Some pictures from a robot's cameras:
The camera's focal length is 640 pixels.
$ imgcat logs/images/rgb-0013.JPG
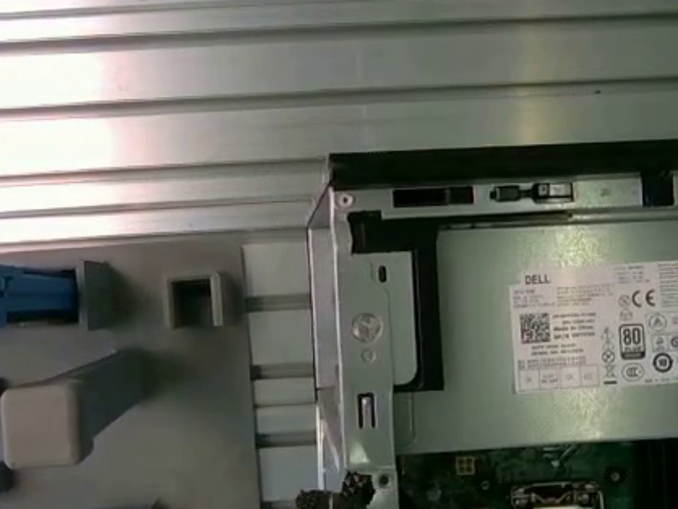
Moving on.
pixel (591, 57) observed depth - 399 millimeters
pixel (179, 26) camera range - 376 millimeters
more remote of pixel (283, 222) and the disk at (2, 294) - pixel (283, 222)
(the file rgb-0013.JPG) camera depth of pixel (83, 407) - 229 millimeters
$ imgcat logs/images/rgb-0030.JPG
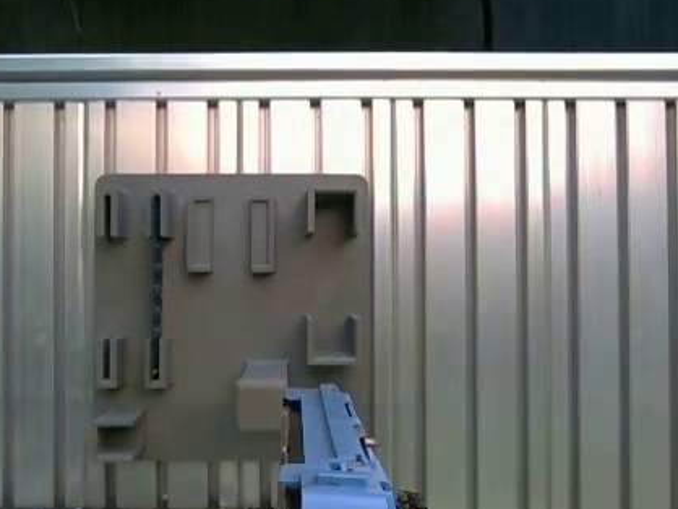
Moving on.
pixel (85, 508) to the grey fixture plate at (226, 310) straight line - 187 millimeters
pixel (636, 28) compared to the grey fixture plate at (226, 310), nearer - the grey fixture plate at (226, 310)
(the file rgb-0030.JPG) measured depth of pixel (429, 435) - 497 millimeters
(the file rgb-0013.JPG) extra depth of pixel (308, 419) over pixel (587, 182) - 153 millimeters
